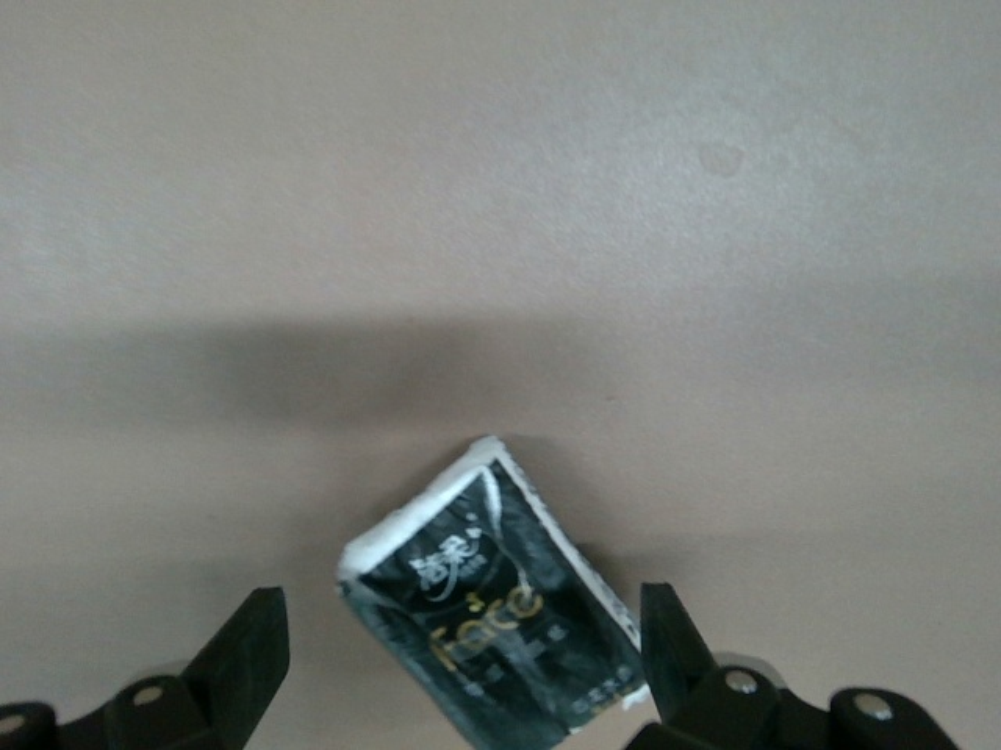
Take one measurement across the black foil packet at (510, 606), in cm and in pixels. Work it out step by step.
Physical size ≈ 5.6 cm
Endpoints: (416, 677), (579, 555)
Apparent size = sqrt((579 - 416)^2 + (677 - 555)^2) = 204 px
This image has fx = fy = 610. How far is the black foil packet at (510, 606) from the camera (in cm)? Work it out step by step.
Depth = focal length * physical size / apparent size = 610 * 5.6 / 204 = 16.7 cm
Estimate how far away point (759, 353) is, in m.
0.164
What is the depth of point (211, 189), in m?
0.156
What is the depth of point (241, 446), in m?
0.168
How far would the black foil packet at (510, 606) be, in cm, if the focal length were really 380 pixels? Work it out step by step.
Depth = focal length * physical size / apparent size = 380 * 5.6 / 204 = 10.4 cm
